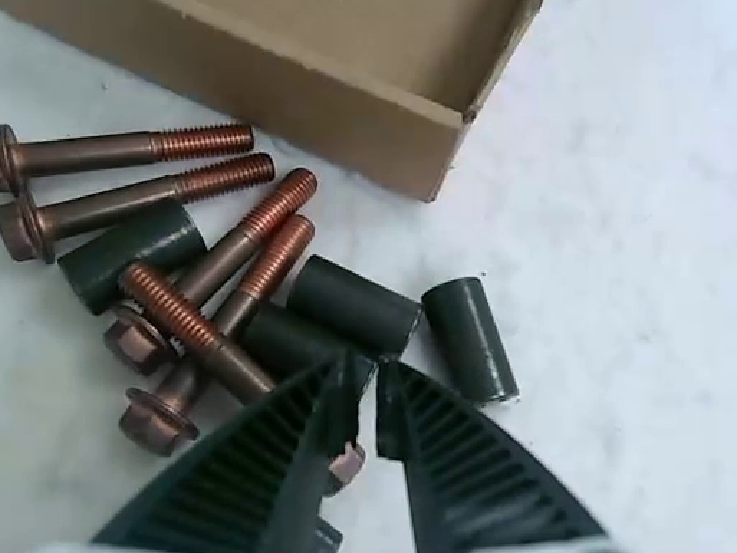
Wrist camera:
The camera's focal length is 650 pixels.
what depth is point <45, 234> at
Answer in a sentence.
The depth is 6.9 inches.
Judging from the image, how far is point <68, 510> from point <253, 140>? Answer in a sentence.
I get 4.5 inches.
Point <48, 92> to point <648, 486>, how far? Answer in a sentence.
The distance is about 8.5 inches.
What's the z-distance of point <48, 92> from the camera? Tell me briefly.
Somewhere near 8.2 inches.
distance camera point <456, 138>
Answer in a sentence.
I'd say 6.7 inches.
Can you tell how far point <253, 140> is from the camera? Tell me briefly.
7.9 inches.
